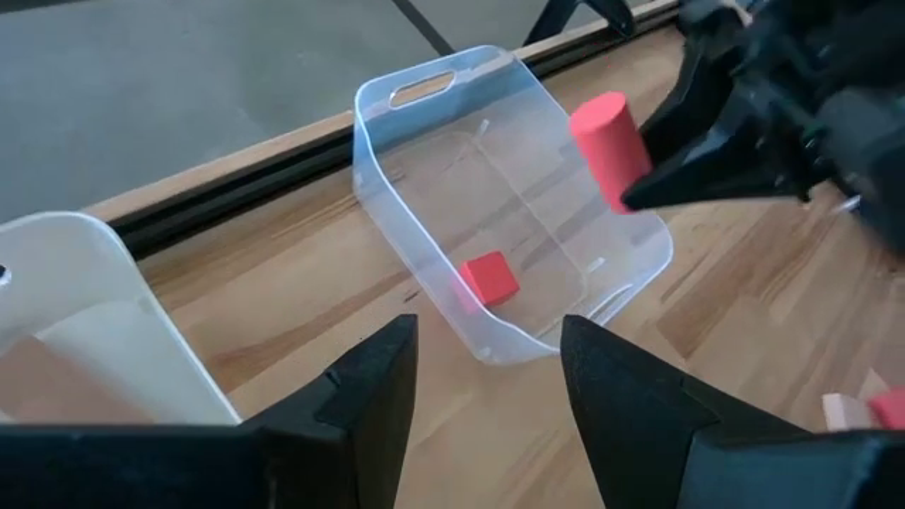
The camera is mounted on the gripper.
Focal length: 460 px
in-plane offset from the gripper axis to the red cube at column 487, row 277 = right: 1.0 centimeters, then down: 5.8 centimeters
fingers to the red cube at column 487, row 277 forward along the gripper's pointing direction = 18.1 centimeters
